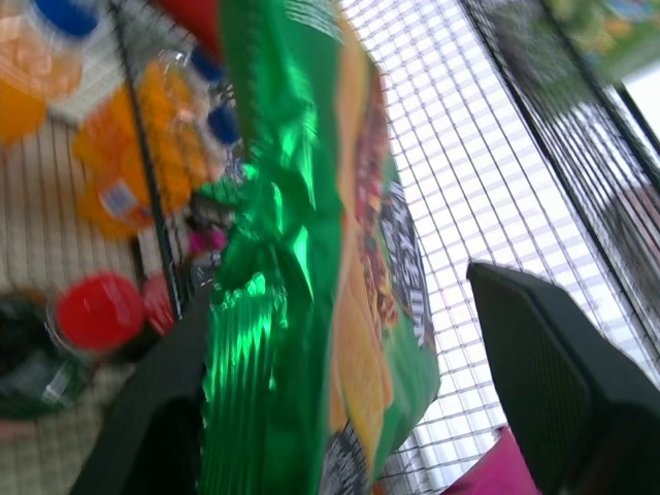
More than 80mm between the camera and point [244, 305]? Return JSON. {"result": false}
Need the farther of point [95, 319] and point [498, 368] from the camera. Return JSON. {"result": "point [95, 319]"}
Point [304, 135] — depth in mm? Return JSON. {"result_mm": 65}
Please tell me the depth of point [69, 257] as seen from the camera. (Unit: mm) Return JSON. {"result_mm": 349}
what is distance of point [119, 160] to the camera
(Unit: mm) Return JSON. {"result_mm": 344}
Camera distance of point [30, 270] in mm? Return JSON. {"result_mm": 317}
Find the distance between point [30, 270] and point [498, 368]. (Unit: mm) Return JSON. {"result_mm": 354}
